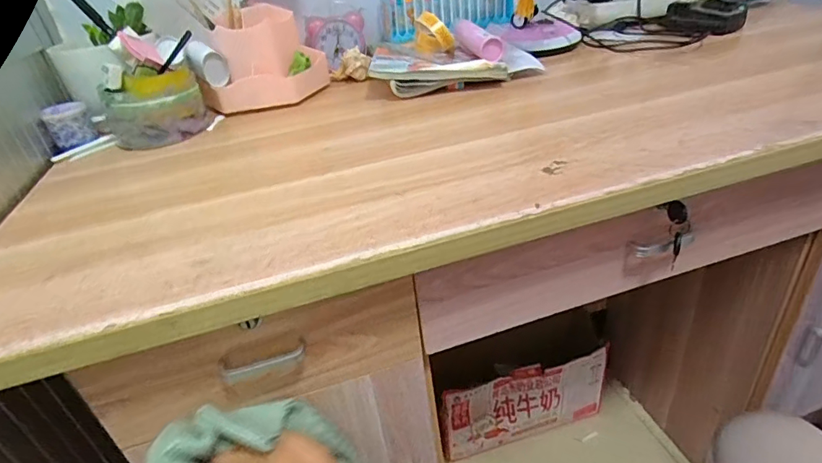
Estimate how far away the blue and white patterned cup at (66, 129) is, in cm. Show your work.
Edge pixels: (59, 103), (79, 146)
Actual size ~ 6.3 cm
Apparent size = sqrt((79 - 59)**2 + (146 - 103)**2) = 47 px
Focal length ~ 480 px
Depth = focal length * actual size / apparent size = 480 * 6.3 / 47 = 64.3 cm
